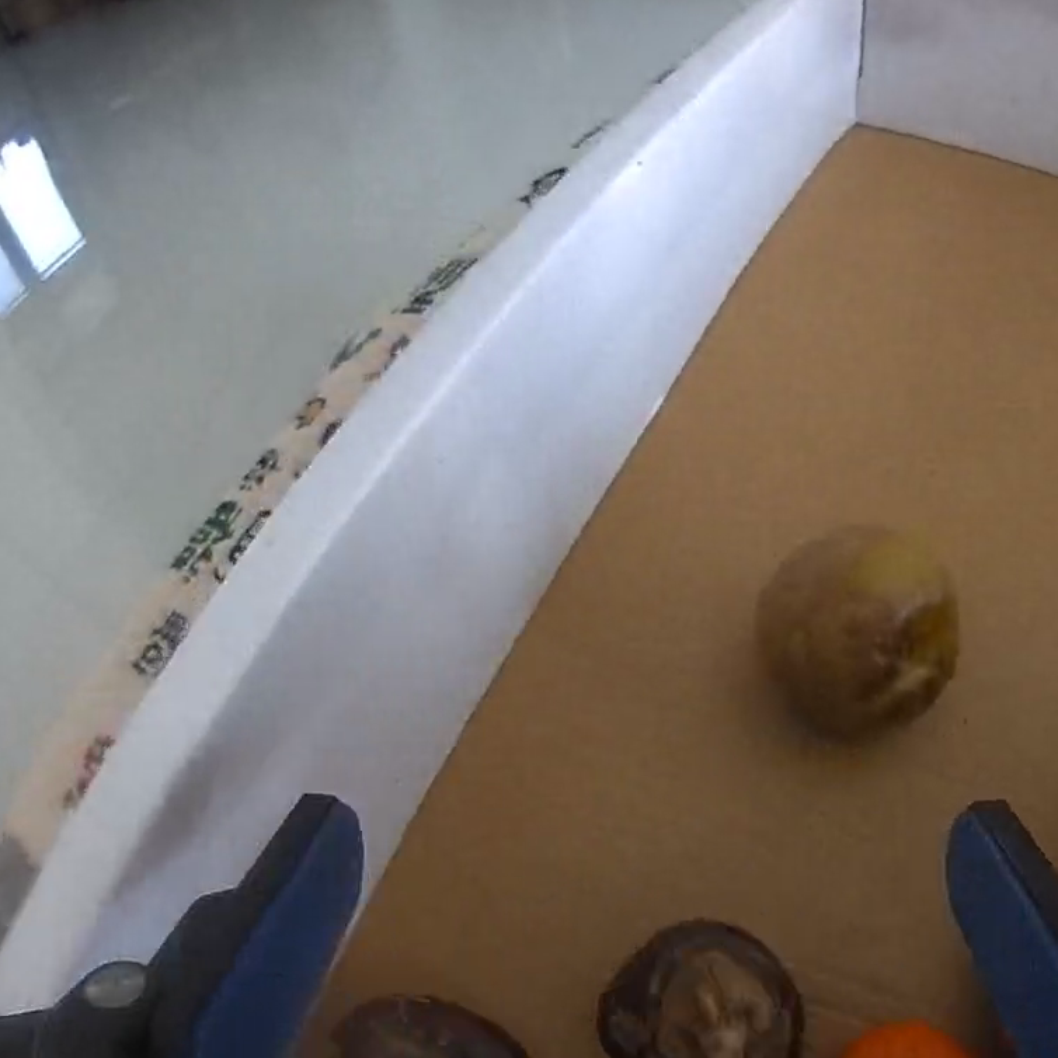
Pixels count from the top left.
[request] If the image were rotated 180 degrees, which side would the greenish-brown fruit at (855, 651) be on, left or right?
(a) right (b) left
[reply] (b)
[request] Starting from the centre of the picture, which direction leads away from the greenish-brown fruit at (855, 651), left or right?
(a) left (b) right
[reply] (a)
